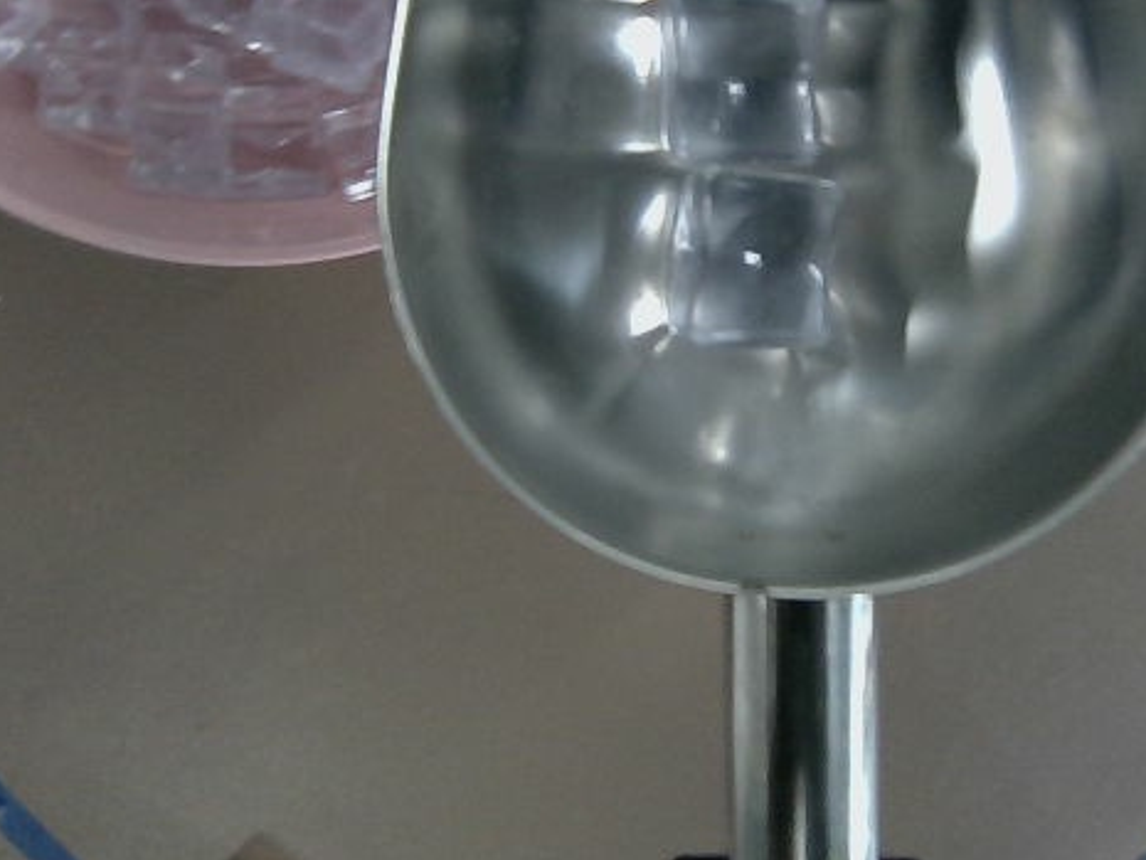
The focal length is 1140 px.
Would tapping the ice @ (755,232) from the left move it closer to the middle of the image? No
Would the ice have to move rightward in the picture to reach its centre? No
